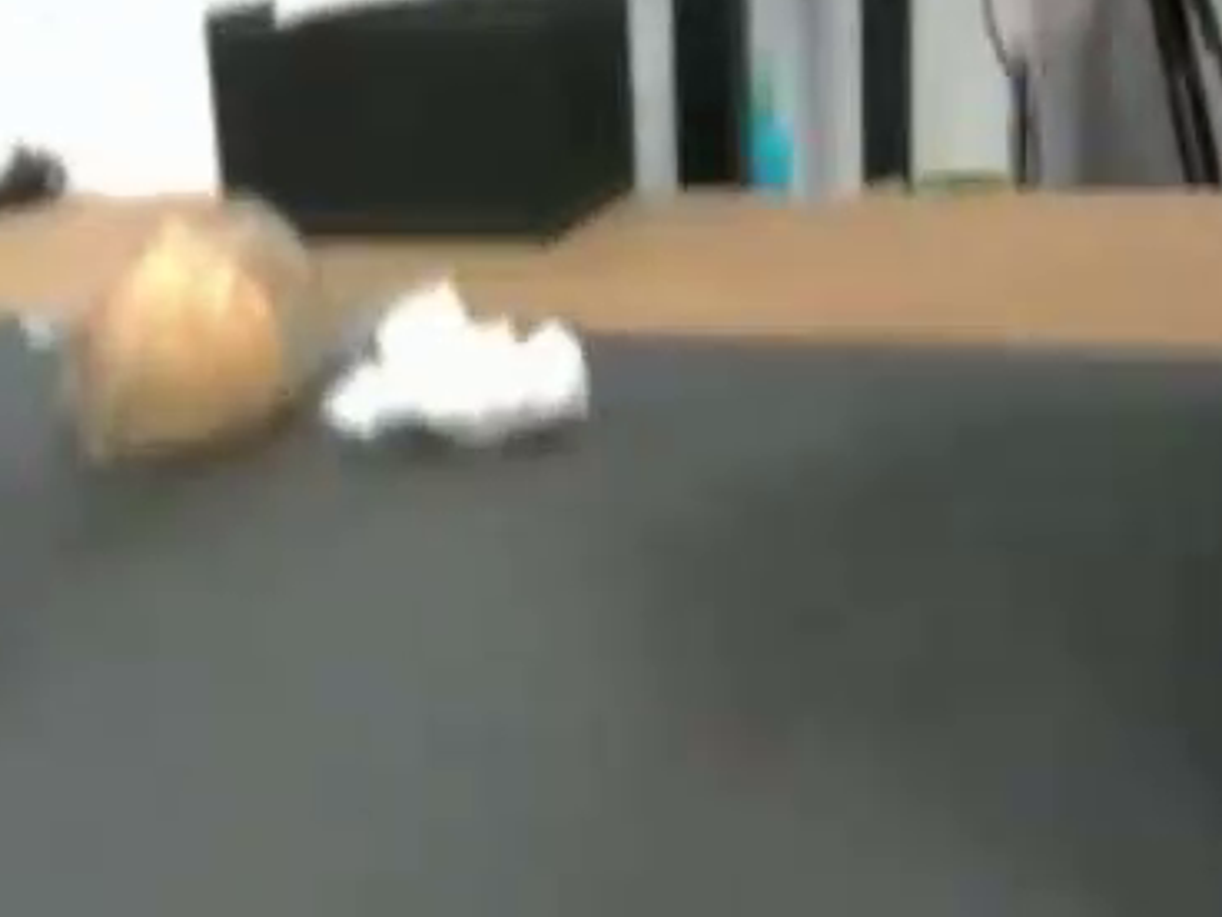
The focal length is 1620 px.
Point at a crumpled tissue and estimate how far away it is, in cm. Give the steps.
Pixel: (456, 377)
Endpoints: (453, 443), (458, 294)
Size in the image = sqrt((458 - 453)^2 + (443 - 294)^2) = 149 px
True size: about 5.4 cm
Depth = focal length * true size / size in the image = 1620 * 5.4 / 149 = 58.7 cm
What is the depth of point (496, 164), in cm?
81.9
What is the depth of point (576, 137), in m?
0.848
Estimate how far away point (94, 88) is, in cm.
107.3
